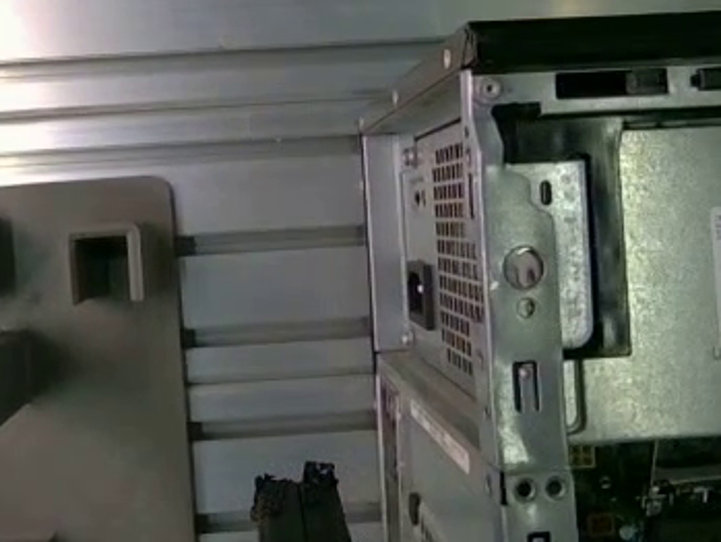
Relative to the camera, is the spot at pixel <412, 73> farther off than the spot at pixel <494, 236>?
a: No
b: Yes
b: Yes

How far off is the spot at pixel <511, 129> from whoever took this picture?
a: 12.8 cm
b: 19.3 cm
b: 19.3 cm

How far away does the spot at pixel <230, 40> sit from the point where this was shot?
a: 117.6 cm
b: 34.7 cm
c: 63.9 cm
b: 34.7 cm

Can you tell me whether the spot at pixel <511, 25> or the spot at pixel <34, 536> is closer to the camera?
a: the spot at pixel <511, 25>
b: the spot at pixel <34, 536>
a: the spot at pixel <511, 25>

